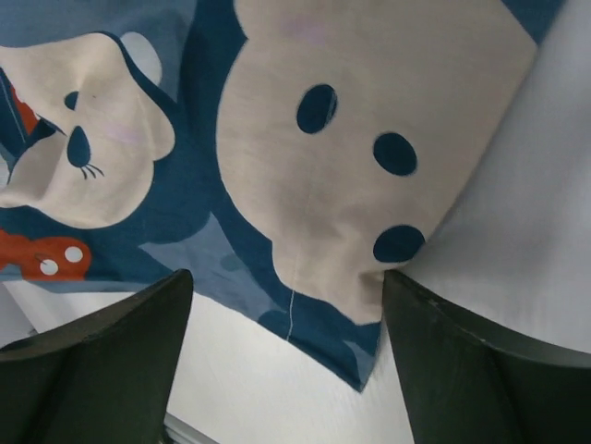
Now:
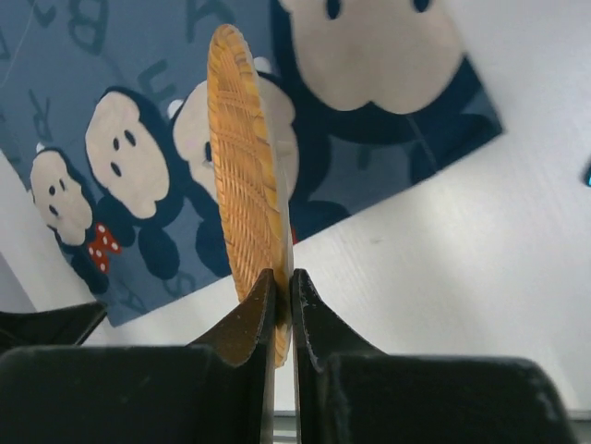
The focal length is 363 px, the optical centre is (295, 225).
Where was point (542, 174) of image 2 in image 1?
out of view
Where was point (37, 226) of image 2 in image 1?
out of view
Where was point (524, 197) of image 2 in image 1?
out of view
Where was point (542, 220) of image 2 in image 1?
out of view
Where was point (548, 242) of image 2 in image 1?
out of view
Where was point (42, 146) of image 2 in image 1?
out of view
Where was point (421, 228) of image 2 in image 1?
out of view
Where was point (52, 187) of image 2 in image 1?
out of view
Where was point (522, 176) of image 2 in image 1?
out of view
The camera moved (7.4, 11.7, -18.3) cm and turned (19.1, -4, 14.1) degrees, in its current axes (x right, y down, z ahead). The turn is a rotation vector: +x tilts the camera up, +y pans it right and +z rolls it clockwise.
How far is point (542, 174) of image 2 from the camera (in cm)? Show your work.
Match in image 1: out of view, so can't triangulate
Depth by eye ≈ 22.6 cm
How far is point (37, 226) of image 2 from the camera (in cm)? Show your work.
Match in image 1: out of view, so can't triangulate
Depth by eye ≈ 56.5 cm
